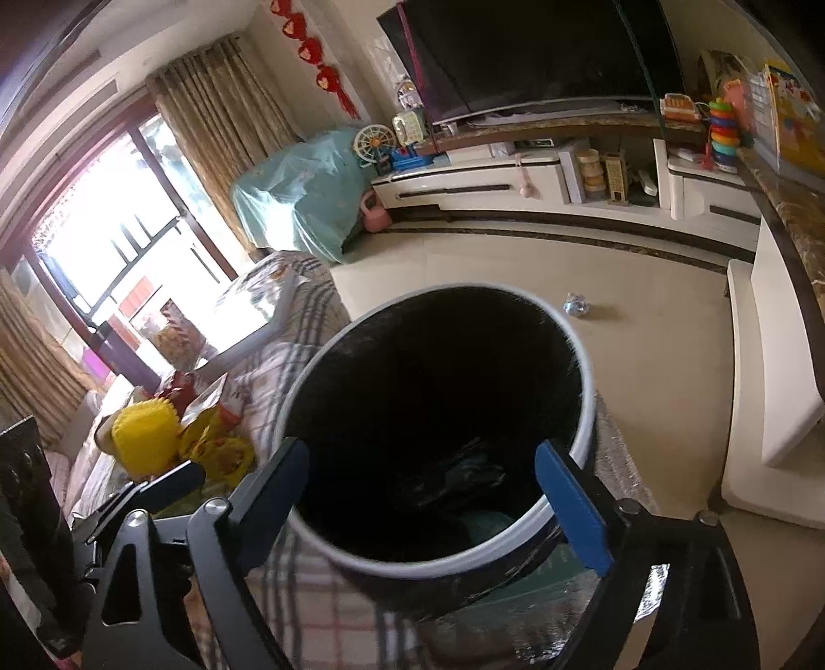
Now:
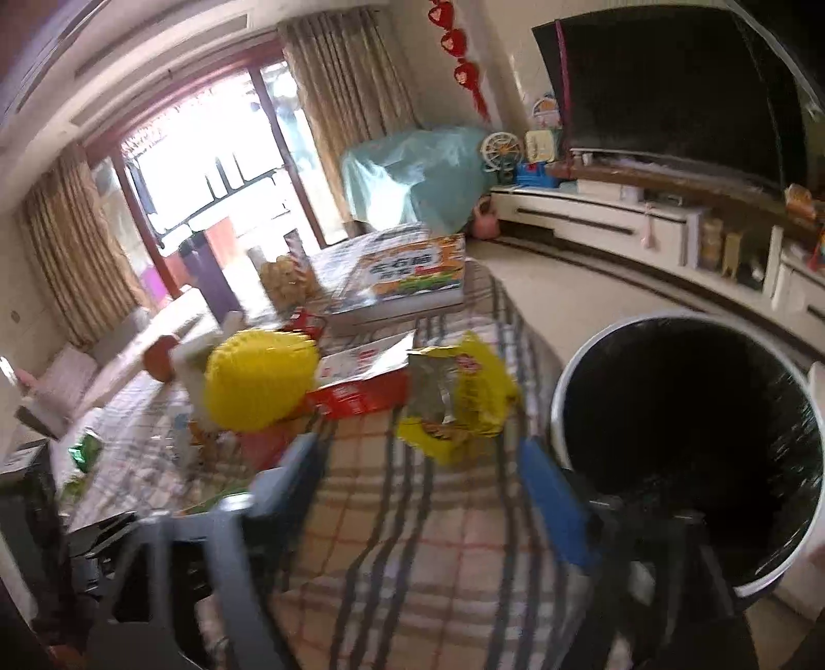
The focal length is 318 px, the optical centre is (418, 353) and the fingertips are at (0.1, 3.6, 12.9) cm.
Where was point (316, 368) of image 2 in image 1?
[181, 419]
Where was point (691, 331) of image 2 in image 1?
[433, 301]
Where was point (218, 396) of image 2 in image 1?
[128, 459]
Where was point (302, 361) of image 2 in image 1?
[162, 418]
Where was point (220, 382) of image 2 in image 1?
[123, 447]
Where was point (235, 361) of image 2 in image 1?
[125, 431]
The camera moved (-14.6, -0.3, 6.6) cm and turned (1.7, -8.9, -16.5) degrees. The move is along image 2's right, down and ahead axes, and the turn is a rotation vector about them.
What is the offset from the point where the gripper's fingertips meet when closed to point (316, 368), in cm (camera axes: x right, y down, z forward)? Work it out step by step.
In image 1: (181, 419)
Lens distortion: too large to triangulate
Depth ≈ 21.4 cm
Right of the camera ≈ -7.1 cm
Down from the camera ≈ 1.0 cm
From the fingertips = (right, down, depth) - fingertips = (-7.1, 1.0, 21.4) - (0.1, 3.6, 12.9) = (-7.2, -2.6, 8.5) cm
Would the fingertips close on that exact spot? no
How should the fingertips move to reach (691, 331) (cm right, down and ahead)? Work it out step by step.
In image 1: (433, 301)
Lens distortion: too large to triangulate
Depth ≈ 17.2 cm
Right of the camera ≈ 20.5 cm
Down from the camera ≈ -1.7 cm
From the fingertips = (right, down, depth) - fingertips = (20.5, -1.7, 17.2) - (0.1, 3.6, 12.9) = (20.4, -5.3, 4.3) cm
Would the fingertips close on that exact spot? no
